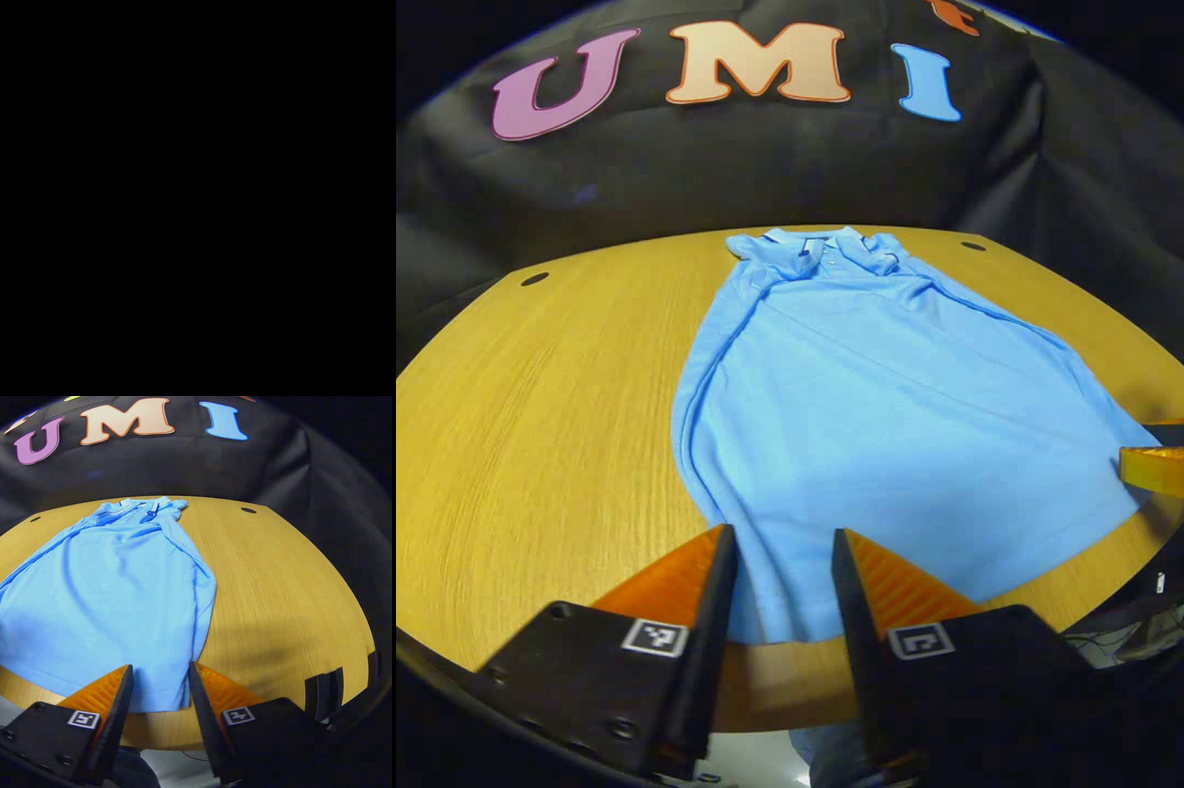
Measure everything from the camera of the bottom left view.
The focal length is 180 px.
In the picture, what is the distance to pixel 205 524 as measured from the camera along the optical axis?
0.39m

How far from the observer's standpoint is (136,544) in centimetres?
28.0

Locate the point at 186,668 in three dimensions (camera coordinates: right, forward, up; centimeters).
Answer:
(-0.5, 14.2, -7.7)

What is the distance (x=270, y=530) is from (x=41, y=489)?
0.86 m

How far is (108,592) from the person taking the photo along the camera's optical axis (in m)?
0.20

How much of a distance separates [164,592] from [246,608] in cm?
10.3

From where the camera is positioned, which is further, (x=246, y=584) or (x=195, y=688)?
(x=246, y=584)

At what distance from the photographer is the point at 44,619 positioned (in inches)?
5.82

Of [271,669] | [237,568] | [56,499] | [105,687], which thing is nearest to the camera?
[105,687]

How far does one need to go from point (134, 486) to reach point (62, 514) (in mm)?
302

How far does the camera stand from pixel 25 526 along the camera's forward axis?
362mm

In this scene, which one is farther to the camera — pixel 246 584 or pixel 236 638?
pixel 246 584

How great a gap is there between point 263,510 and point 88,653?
2.355 ft

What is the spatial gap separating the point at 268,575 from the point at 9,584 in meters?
0.45

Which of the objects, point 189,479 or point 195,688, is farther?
point 189,479

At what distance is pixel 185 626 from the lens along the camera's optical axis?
0.566ft

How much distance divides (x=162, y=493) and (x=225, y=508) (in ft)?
0.88

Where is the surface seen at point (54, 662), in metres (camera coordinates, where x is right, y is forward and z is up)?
(-0.138, 0.119, -0.083)

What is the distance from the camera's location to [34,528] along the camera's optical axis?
1.121 feet

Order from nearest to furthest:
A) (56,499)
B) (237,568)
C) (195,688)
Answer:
(195,688), (237,568), (56,499)

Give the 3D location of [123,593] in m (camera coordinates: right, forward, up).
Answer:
(-0.087, 0.199, -0.002)

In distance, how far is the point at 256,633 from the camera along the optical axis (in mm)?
182

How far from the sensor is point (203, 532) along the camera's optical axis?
0.35 metres
